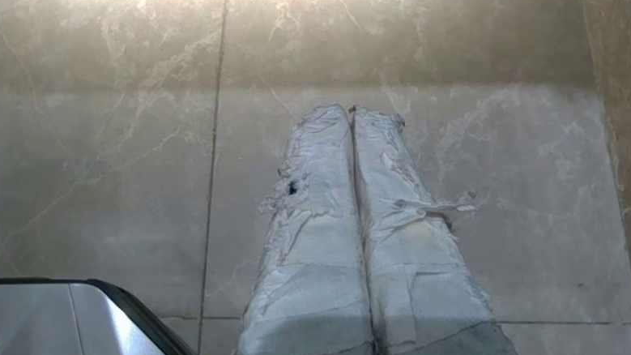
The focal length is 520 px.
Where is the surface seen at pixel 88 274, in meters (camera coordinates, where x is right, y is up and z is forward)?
(-0.301, -0.128, 0.684)

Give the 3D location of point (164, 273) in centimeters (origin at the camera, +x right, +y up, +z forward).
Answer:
(-19.9, -12.5, 68.0)

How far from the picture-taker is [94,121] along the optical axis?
743mm

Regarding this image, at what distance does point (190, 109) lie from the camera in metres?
0.741

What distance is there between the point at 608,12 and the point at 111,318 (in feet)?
2.363

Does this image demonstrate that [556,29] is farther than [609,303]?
Yes

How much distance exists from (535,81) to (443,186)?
8.28 inches

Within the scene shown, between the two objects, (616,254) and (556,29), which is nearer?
(616,254)

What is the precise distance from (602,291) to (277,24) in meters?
0.566

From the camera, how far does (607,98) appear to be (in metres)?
0.714

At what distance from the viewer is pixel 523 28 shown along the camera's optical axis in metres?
0.768

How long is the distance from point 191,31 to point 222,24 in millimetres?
48

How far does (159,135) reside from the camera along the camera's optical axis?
28.84 inches

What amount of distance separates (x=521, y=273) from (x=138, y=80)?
1.934ft

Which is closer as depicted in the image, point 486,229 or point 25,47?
point 486,229

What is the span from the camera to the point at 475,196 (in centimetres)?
69.1

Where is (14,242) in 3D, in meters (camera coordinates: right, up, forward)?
(-0.412, -0.089, 0.702)

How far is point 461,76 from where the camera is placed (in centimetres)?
74.5

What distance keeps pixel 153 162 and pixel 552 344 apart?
1.848 ft

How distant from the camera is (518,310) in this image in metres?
0.649

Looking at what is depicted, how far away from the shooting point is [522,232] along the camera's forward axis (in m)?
0.677
